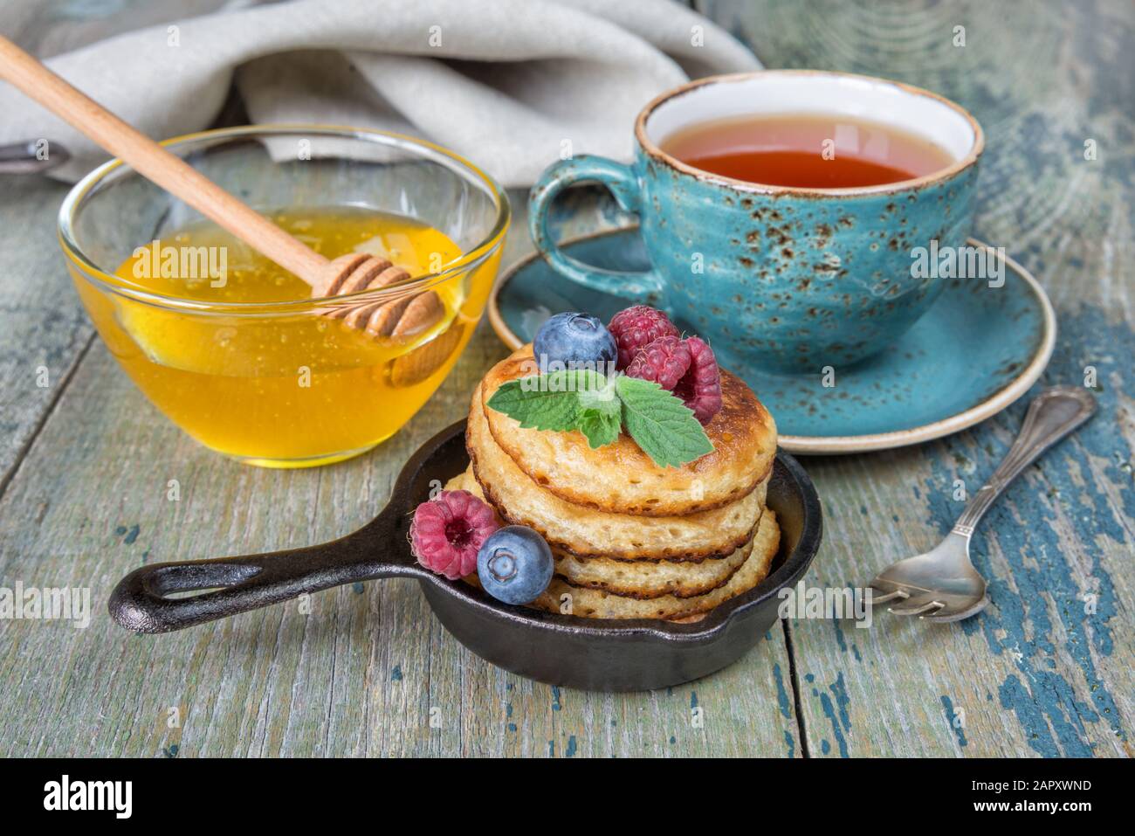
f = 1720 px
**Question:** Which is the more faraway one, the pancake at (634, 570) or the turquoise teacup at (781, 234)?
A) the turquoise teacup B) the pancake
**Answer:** A

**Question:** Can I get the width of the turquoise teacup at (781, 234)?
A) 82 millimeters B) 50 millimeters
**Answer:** A

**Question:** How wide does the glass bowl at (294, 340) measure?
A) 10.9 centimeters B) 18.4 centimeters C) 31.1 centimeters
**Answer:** A

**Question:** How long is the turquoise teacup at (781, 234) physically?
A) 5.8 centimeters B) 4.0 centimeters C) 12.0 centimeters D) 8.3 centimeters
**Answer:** C

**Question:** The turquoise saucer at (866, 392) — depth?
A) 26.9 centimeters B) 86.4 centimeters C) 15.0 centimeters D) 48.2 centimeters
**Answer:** D

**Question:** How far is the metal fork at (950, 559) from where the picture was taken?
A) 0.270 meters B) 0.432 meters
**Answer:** B

